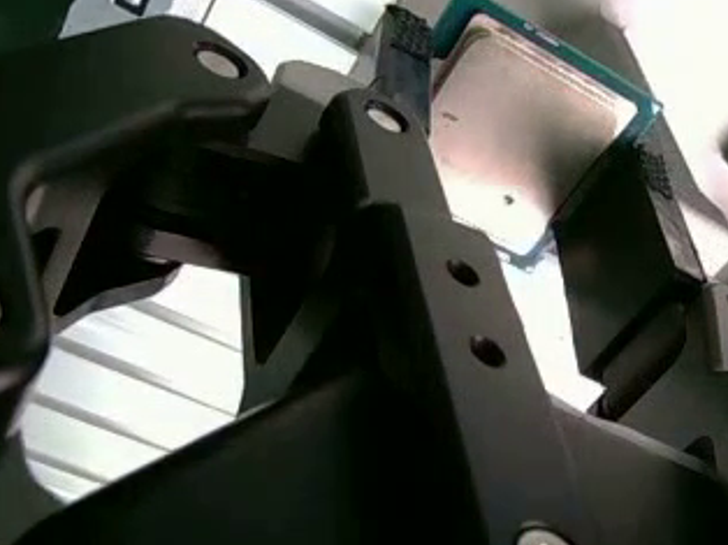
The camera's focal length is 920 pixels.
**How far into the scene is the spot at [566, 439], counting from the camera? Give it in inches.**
~3.5 in

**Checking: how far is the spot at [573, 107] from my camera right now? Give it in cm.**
~14.7 cm

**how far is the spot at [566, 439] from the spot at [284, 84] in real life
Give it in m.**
~0.065 m

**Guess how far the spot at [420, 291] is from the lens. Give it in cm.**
~8.6 cm

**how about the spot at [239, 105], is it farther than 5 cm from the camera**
Yes

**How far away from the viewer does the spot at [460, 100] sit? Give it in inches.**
~5.8 in

